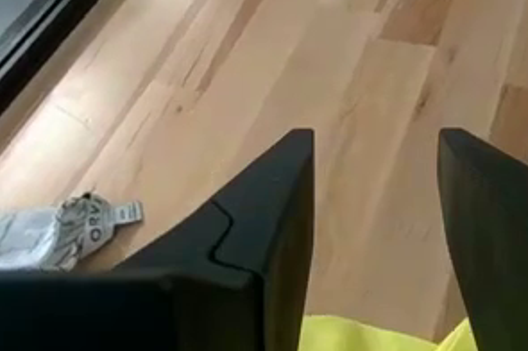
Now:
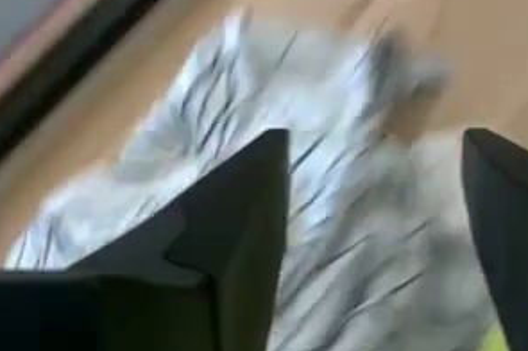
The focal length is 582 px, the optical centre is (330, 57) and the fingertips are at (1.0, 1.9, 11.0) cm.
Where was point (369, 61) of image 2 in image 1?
[66, 213]
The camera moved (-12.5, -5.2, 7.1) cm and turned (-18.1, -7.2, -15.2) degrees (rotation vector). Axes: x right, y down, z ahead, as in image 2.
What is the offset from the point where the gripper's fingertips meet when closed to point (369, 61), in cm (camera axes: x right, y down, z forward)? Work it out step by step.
Same point in image 1: (66, 213)
Lens distortion: small
With the camera's turn undone = (66, 213) rotated by (18.1, 7.2, 15.2) degrees = (147, -36)
Shift in x = 147 − 369 = -222 px
Pixels from centre = 147 − 330 = -183 px
Depth = (focal length × move right − pixels from centre × move ahead) / shift = (582 × (-12.5) − (-183) × 7.1) / (-222) = (-7275 − (-1299.3)) / (-222) = -5975.7 / (-222) = 26.9 cm
Right of the camera = (x − centre x) × depth / focal length = (369 − 330) × 26.9 / 582 = 1.8 cm
Down from the camera = (y − centre y) × depth / focal length = (61 − 57) × 26.9 / 582 = 0.2 cm
From the fingertips = (right, down, depth) − fingertips = (1.8, 0.2, 26.9) − (1.0, 1.9, 11.0) = (0.8, -1.7, 15.9) cm
Between the fingers? no
